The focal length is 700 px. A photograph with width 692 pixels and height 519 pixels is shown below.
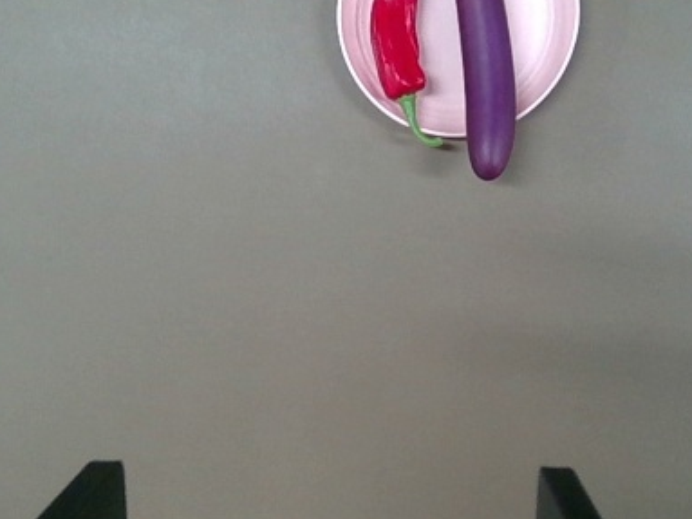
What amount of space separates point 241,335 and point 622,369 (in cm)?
34.9

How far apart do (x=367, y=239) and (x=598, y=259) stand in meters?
0.206

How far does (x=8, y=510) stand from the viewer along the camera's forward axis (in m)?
0.699

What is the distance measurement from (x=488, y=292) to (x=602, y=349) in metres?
0.116

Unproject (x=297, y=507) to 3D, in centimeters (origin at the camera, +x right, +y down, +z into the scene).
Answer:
(-4.6, 23.5, 67.2)

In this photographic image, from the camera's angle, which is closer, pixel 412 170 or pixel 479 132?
pixel 479 132

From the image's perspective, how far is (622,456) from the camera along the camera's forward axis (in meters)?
0.637

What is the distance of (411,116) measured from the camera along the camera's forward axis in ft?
1.898

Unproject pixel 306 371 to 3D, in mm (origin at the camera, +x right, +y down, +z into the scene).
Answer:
(-36, 103, 651)

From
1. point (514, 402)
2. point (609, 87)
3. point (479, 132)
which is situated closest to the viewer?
point (479, 132)

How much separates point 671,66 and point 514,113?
6.06 inches

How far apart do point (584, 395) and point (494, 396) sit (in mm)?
82

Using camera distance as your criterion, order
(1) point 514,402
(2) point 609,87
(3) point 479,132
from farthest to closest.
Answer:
(1) point 514,402 > (2) point 609,87 > (3) point 479,132

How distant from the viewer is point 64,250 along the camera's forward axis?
653 mm

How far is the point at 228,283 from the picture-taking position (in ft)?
2.115

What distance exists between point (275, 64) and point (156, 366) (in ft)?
0.977

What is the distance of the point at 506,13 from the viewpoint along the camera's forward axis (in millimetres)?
582

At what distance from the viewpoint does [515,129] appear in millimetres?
601

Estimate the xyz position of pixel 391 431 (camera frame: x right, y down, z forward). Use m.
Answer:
(0.043, 0.159, 0.652)

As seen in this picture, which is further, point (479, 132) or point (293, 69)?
point (293, 69)

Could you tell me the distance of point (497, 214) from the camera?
24.18 inches

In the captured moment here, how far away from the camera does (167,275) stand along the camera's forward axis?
64.9 centimetres

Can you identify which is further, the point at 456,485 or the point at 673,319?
the point at 456,485
